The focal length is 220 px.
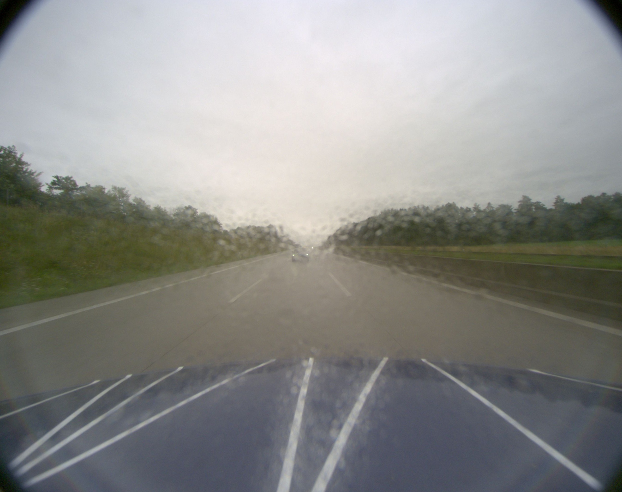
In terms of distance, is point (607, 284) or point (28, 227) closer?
point (607, 284)

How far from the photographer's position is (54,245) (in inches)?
563

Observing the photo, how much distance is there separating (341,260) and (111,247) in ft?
68.4

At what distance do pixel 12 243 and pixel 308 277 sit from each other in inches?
678

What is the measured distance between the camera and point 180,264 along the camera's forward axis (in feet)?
69.3

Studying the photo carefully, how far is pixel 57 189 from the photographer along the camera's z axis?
22.9m

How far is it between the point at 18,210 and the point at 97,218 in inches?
267

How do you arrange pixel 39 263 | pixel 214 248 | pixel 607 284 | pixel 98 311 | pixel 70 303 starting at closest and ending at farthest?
pixel 607 284 < pixel 98 311 < pixel 70 303 < pixel 39 263 < pixel 214 248

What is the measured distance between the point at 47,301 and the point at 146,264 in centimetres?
1045

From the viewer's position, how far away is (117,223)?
2523 cm

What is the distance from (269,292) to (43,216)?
23.0 meters

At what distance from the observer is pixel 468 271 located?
306 inches

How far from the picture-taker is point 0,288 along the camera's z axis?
905cm

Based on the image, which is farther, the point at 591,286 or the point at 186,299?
the point at 186,299

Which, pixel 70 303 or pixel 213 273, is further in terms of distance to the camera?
pixel 213 273

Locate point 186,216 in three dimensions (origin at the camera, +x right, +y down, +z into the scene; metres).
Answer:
(-23.30, -6.00, 40.62)

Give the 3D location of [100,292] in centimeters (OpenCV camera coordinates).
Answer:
(-905, 188, 934)

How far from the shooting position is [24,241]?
13.4 meters

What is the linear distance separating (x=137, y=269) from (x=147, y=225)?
17464 mm

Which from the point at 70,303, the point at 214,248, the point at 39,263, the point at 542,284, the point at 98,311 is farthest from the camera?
the point at 214,248

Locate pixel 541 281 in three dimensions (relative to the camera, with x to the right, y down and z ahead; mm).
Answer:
(5619, 810, 5350)

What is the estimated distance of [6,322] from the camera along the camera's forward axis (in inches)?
221

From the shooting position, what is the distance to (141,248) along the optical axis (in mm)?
20927
